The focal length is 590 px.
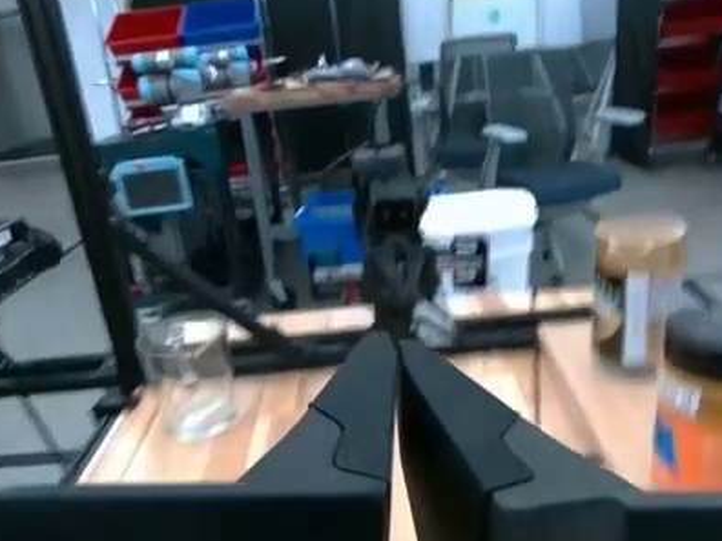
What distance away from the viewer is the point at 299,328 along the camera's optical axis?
91.4 centimetres

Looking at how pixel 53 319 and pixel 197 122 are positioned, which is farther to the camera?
pixel 53 319

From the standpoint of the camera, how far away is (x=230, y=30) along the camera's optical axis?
4.314 metres

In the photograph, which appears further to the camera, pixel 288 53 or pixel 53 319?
pixel 288 53

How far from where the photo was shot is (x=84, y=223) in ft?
2.358

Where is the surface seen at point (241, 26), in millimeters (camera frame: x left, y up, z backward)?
(888, 1810, -4313)

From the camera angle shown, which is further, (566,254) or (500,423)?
(566,254)

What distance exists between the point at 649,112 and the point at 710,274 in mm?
2074

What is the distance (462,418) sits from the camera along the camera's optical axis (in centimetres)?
7.4

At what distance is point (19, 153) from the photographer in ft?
15.566

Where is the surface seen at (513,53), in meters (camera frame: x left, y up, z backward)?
(-0.873, 1.249, -3.409)

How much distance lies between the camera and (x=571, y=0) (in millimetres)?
4501

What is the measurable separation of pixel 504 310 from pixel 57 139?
64.1 centimetres

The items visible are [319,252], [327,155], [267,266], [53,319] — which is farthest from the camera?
[327,155]

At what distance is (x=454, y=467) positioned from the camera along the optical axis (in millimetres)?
70

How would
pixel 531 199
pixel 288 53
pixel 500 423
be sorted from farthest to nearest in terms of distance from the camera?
pixel 288 53
pixel 531 199
pixel 500 423

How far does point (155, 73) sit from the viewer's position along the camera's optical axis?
2.535 metres

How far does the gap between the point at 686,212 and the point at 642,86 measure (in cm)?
127.4

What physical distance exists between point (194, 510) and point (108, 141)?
2769 mm

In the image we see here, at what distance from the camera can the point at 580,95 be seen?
3640 millimetres

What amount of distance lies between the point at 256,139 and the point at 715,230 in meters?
2.470

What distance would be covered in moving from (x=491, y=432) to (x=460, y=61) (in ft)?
11.735

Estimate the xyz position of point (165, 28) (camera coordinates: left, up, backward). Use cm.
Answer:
(150.8, 186.1, -444.1)
